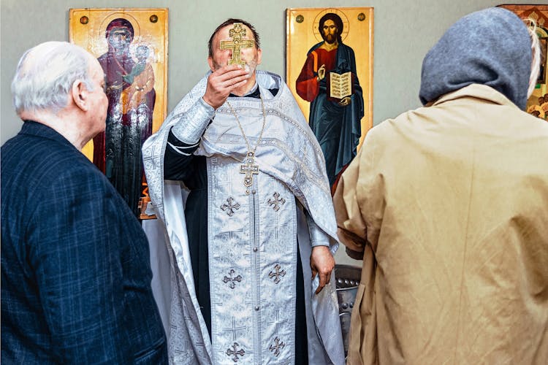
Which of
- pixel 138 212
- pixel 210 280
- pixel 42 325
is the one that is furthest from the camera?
pixel 138 212

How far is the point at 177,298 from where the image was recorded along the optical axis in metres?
2.81

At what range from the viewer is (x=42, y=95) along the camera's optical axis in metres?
1.57

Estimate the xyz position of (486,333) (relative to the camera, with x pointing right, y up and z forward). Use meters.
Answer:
(0.55, -0.39, 1.66)

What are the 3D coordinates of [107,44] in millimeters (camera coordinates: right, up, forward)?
(-1030, 858, 4008)

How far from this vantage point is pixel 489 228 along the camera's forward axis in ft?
5.33

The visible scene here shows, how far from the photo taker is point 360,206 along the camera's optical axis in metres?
1.81

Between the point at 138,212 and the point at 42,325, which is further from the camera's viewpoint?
the point at 138,212

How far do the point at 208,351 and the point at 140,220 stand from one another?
4.12 feet

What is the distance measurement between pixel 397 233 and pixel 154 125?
2.53 metres

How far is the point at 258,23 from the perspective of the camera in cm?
403

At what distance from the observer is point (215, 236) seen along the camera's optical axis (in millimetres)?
2785

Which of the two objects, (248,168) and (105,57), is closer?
(248,168)

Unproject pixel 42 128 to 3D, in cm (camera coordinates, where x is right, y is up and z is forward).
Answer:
(-56, 13, 157)

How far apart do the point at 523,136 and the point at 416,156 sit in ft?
0.87

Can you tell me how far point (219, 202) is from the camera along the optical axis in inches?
109

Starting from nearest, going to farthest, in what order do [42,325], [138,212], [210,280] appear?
1. [42,325]
2. [210,280]
3. [138,212]

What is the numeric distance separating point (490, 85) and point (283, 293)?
1443 millimetres

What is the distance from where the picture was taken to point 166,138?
2.65m

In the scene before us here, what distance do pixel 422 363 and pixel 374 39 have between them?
107 inches

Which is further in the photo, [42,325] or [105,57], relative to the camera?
[105,57]

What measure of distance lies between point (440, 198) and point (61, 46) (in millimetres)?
1033

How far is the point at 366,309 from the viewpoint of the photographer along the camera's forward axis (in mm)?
1896
